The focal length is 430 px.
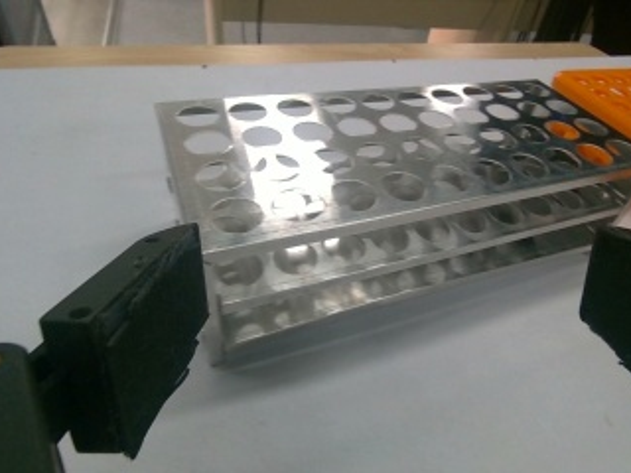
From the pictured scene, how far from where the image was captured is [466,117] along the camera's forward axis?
0.226 metres

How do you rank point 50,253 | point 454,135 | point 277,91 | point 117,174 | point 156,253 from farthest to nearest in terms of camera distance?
point 277,91 > point 117,174 > point 50,253 > point 454,135 > point 156,253

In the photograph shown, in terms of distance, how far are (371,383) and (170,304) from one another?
0.136m

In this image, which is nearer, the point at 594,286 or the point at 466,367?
the point at 594,286

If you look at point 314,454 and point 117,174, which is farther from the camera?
point 117,174

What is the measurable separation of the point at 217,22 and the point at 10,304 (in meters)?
1.526

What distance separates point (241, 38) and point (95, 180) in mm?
1458

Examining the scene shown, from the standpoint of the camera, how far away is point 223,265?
16.1 cm

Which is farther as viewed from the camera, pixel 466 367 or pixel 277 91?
pixel 277 91

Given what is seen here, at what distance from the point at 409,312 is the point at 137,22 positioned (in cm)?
259.1

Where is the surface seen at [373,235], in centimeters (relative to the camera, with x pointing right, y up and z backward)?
(2.5, 0.0, -18.3)

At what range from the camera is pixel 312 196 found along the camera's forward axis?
16.8 cm

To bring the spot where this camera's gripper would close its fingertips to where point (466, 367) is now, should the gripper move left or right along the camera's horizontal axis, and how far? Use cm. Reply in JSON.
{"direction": "right", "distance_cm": 5.4}

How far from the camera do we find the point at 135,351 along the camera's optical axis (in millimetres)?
69

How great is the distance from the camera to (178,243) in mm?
84

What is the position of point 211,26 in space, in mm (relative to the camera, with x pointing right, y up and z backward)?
(-365, 749, -1552)

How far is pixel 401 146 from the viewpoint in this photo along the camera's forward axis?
0.648ft

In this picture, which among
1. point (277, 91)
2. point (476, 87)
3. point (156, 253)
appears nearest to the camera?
point (156, 253)

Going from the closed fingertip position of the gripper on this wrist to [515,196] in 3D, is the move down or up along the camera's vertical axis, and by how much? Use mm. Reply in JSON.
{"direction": "up", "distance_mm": 20}

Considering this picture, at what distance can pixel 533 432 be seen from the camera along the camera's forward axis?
18.0 centimetres

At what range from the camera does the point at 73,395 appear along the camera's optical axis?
64 millimetres

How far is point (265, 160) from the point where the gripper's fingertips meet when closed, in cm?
8.7

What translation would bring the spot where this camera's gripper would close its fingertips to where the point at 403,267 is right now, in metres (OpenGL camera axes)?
(0.021, -0.012, -0.082)

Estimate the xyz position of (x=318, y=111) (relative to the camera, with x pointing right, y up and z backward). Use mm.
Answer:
(2, 63, -216)

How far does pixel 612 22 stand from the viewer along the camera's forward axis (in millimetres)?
1224

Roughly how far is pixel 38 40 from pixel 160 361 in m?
1.984

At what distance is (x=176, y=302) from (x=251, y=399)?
0.117 meters
